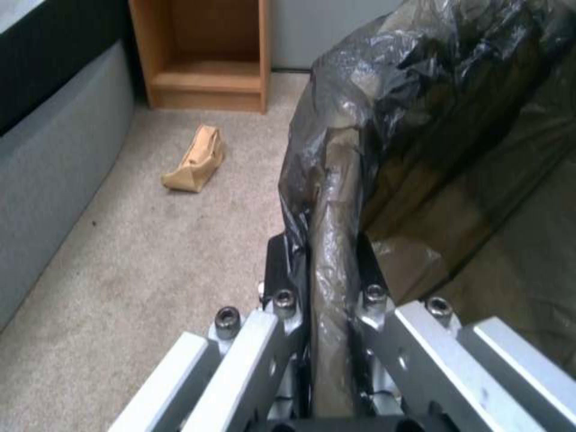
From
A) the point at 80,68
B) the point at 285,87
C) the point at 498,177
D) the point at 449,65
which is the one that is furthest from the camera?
the point at 285,87

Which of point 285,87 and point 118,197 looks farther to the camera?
point 285,87

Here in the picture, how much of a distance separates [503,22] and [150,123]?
95.5 centimetres

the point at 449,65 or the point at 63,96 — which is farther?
the point at 63,96

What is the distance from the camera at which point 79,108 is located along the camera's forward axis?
0.641 m

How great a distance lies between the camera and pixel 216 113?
0.994 meters

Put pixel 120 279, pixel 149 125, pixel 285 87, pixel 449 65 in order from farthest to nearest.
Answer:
1. pixel 285 87
2. pixel 149 125
3. pixel 120 279
4. pixel 449 65

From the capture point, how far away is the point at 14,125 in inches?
19.84

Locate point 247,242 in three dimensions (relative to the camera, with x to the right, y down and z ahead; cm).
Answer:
(-8.6, 3.4, 62.2)

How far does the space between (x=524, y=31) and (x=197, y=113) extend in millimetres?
951

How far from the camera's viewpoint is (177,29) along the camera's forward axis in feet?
3.802

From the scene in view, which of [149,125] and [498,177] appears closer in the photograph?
[498,177]

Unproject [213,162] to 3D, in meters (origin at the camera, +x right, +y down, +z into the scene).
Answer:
(-0.195, -0.113, 0.770)

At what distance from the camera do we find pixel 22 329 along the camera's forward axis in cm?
47.1

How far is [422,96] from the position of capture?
151 mm

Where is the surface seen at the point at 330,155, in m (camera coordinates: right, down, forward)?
(0.018, -0.021, 0.130)

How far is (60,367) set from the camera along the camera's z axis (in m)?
0.439

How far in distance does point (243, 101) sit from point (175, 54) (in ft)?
1.181

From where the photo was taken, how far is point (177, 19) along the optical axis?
1140 mm

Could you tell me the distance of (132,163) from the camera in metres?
0.782

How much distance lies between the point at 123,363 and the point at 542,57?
1.751 ft

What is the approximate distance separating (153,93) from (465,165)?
1015mm

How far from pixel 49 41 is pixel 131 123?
12.61 inches
